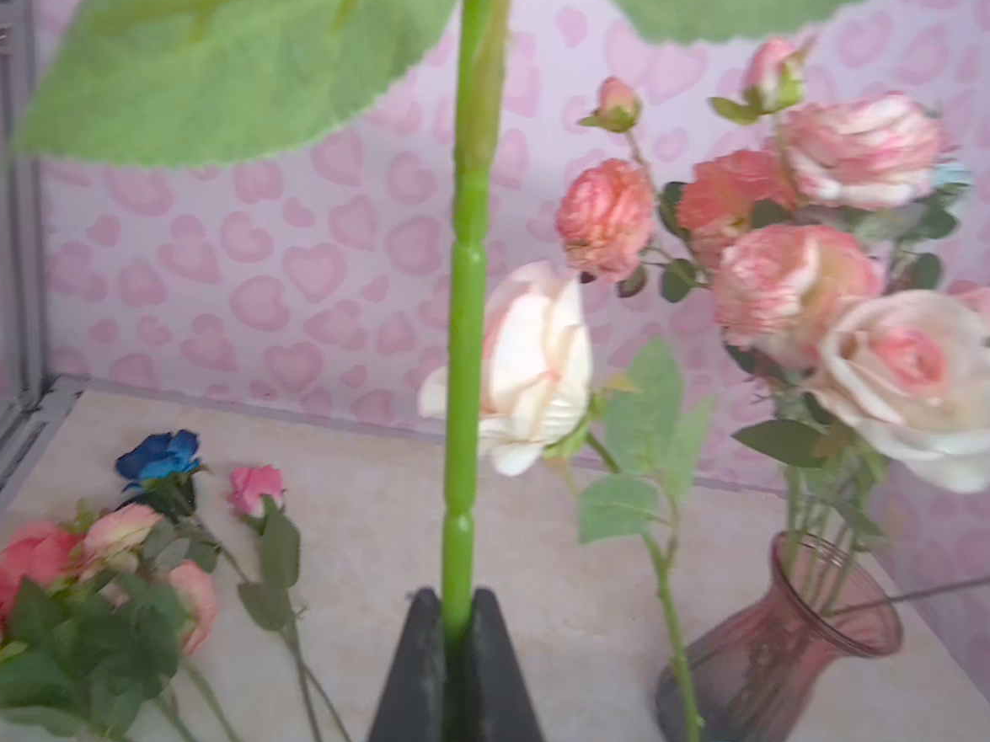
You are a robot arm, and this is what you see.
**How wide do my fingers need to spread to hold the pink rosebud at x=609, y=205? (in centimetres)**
6.0cm, roughly.

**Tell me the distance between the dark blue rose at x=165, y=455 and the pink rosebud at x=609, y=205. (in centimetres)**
Looks like 47.2cm.

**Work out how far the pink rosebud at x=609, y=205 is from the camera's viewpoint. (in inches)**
Estimated at 14.0in.

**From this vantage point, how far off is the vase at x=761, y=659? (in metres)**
The camera is 0.463m from the vase at x=761, y=659.

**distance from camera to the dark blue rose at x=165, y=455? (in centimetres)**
55.4cm, roughly.

